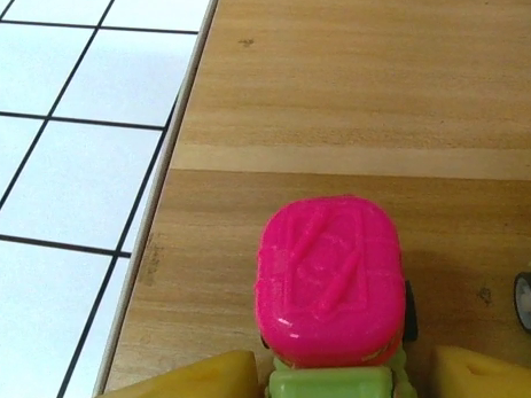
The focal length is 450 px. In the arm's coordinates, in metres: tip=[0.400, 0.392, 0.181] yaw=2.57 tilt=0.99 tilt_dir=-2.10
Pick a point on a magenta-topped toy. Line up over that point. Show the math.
Magenta-topped toy: pixel (332, 281)
Going straight down, the gripper lands at: (341, 372)
Offset right in the image ≈ 0.001 m
Offset up in the image ≈ 0.008 m
Image right, in the arm's axes = (cos(yaw), sin(yaw)) = (cos(2.57), sin(2.57)) = (-0.841, 0.541)
Image up, in the arm's axes = (-sin(yaw), cos(yaw)) = (-0.541, -0.841)
Move = offset right × image right + offset up × image up = 0.001 × (-0.841, 0.541) + 0.008 × (-0.541, -0.841) = (-0.005, -0.006) m
Target = tip + move = (0.400, 0.392) + (-0.005, -0.006) = (0.395, 0.386) m
Distance to move = √((-0.005)² + (-0.006)²) = 0.008 m
Already lined up (within 0.02 m)? 0.008 < 0.02, so yes
